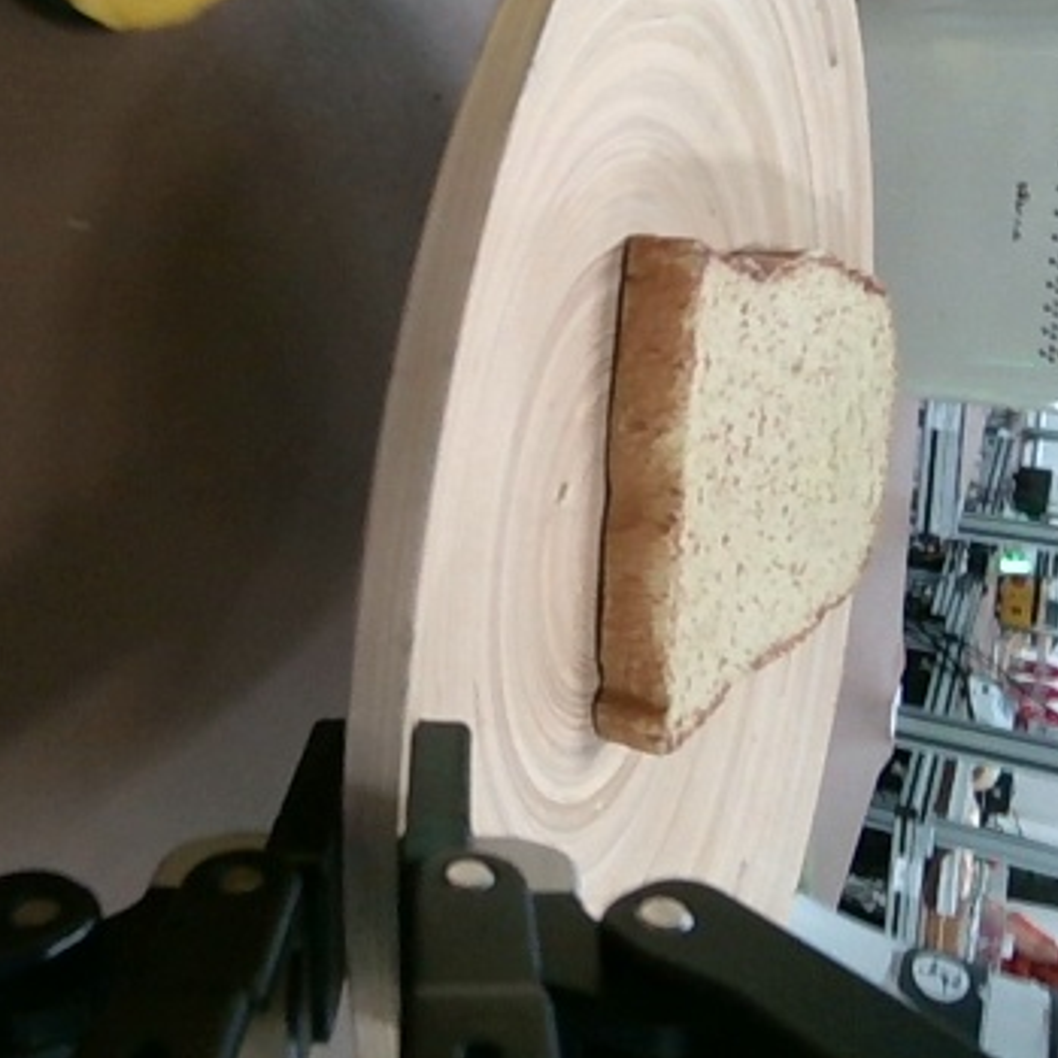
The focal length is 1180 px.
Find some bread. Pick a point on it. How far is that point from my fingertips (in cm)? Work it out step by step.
Where the fingertips would meet: at (384, 836), depth ≈ 16.4 cm
Bread: at (756, 356), depth ≈ 27.1 cm
Forward = object depth - fingertip depth = 27.1 - 16.4 = 10.7 cm
Right of the fingertips ≈ 7.9 cm
Down from the fingertips ≈ -7.0 cm
Total distance = √(forward² + right² + down²) = √(10.7² + 7.9² + (-7.0)²) = 15.0 cm
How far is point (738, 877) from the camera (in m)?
0.33
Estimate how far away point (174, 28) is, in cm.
22.2
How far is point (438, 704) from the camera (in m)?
0.19
